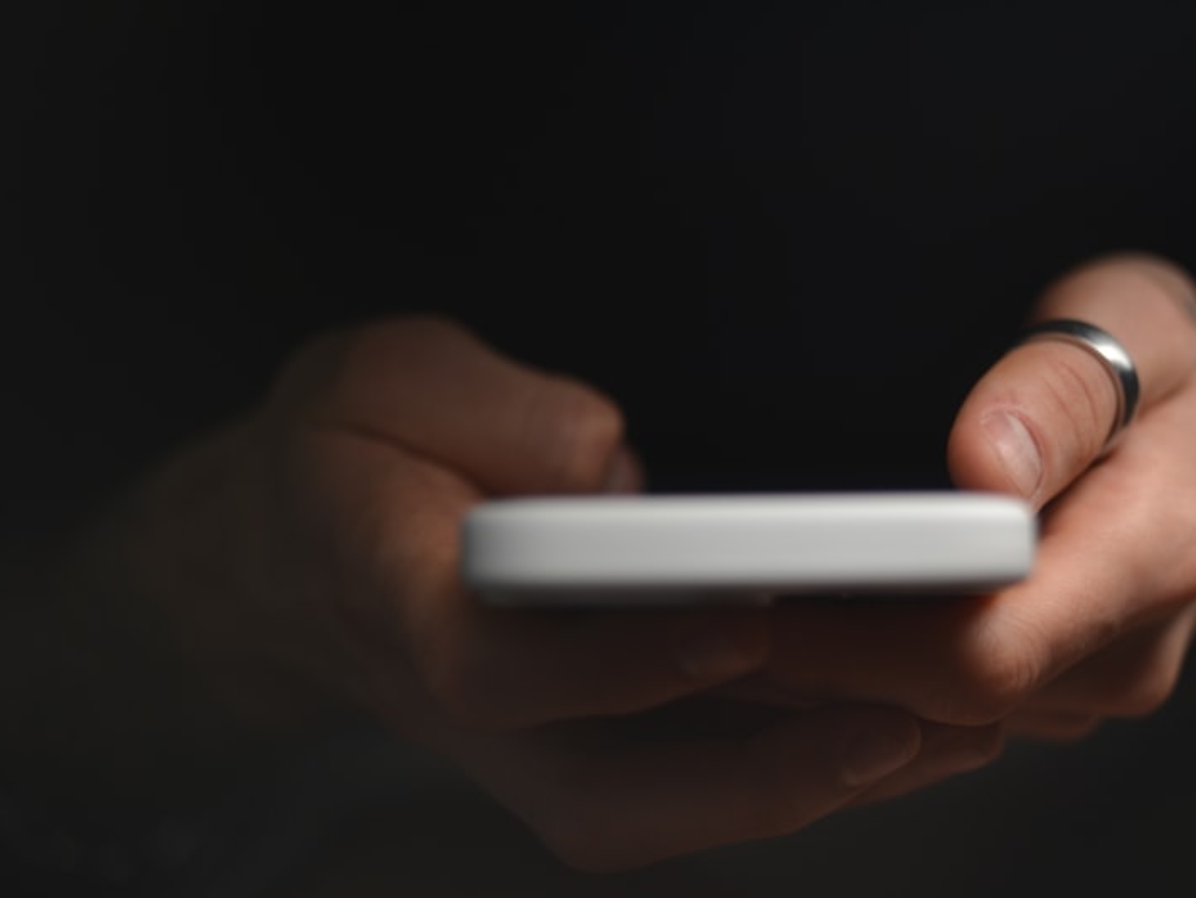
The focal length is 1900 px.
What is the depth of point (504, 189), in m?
0.393
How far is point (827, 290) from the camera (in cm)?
40.1
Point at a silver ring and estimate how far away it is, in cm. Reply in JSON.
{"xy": [1102, 356], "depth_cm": 28.4}
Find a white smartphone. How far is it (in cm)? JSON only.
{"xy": [745, 548], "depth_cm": 20.5}
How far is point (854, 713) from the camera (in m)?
0.251
